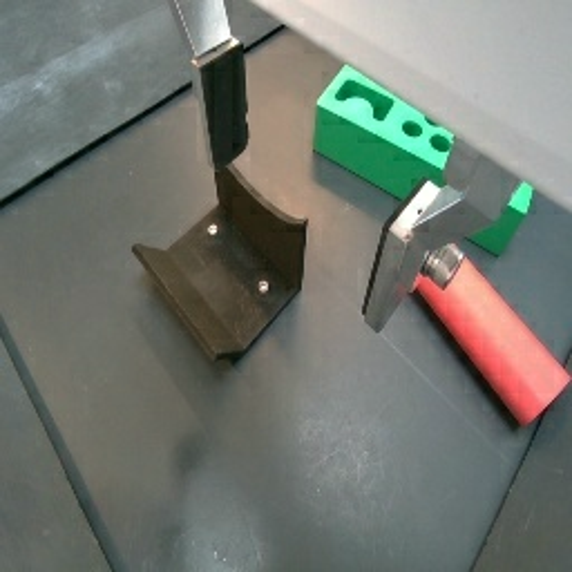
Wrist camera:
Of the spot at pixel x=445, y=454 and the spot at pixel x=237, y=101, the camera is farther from the spot at pixel x=445, y=454.
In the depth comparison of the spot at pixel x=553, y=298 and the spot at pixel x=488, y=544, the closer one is the spot at pixel x=488, y=544.
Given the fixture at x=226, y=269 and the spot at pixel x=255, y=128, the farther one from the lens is the spot at pixel x=255, y=128.
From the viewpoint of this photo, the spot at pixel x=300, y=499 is 26.3 cm away.
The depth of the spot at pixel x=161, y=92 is 46.4 cm.
